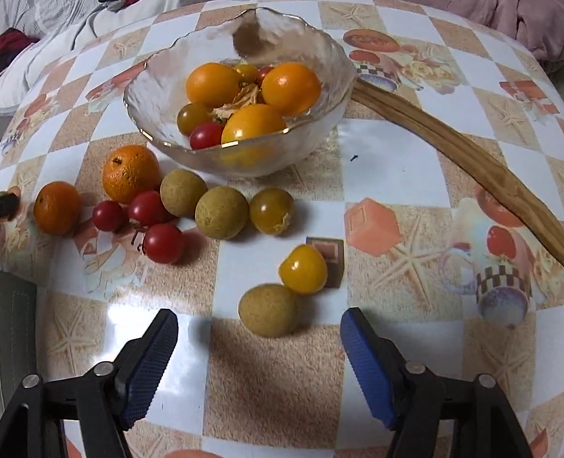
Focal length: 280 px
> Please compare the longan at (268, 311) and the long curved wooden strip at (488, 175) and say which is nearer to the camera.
the longan
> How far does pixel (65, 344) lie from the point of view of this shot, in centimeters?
about 12.4 centimeters
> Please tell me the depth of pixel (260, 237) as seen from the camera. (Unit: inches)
about 5.6 inches
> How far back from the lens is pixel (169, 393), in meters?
about 0.114 meters
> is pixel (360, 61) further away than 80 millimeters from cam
yes
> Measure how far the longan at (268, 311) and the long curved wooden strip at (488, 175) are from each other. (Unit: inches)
about 6.2 inches
